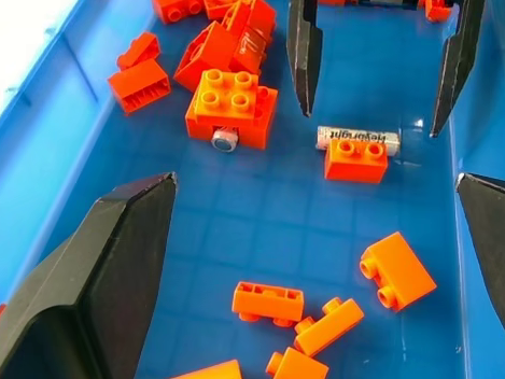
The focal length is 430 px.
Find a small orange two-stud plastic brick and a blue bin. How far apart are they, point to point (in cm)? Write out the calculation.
Small orange two-stud plastic brick: at (255, 300), depth ≈ 18.0 cm
Blue bin: at (260, 216), depth ≈ 21.6 cm
Gap in the image plane ≈ 3.2 cm
Depth gap = 21.6 - 18.0 = 3.6 cm
Total distance = sqrt(gap in the image plane^2 + depth gap^2) = sqrt(3.2^2 + 3.6^2) = 4.8 cm
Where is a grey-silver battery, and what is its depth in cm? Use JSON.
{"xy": [324, 132], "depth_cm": 23.0}
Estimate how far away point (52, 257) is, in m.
0.066
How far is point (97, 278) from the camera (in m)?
0.062
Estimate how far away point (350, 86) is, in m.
0.265
